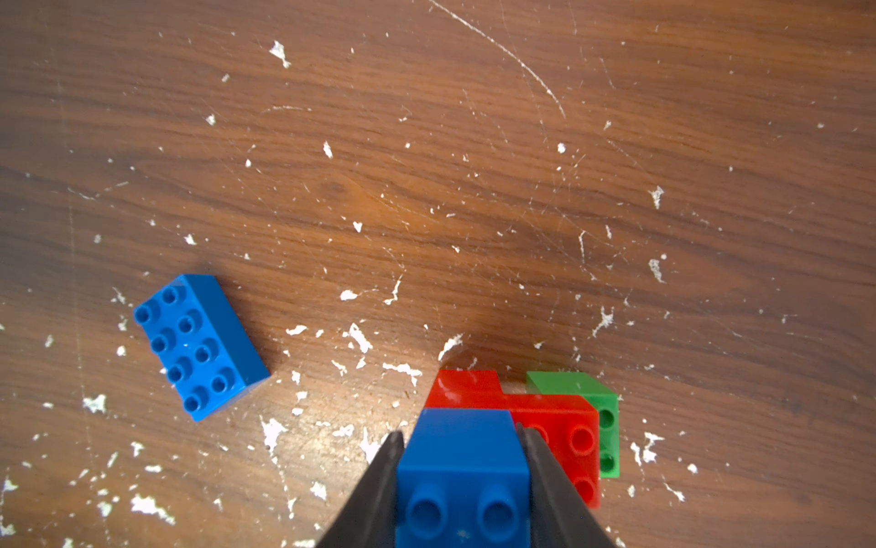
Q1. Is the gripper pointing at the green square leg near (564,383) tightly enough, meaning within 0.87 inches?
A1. no

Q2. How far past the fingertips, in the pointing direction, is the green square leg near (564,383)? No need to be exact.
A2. around 5 centimeters

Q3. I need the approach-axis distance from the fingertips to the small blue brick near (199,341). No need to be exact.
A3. around 6 centimeters

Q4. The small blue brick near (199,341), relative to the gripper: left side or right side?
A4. left

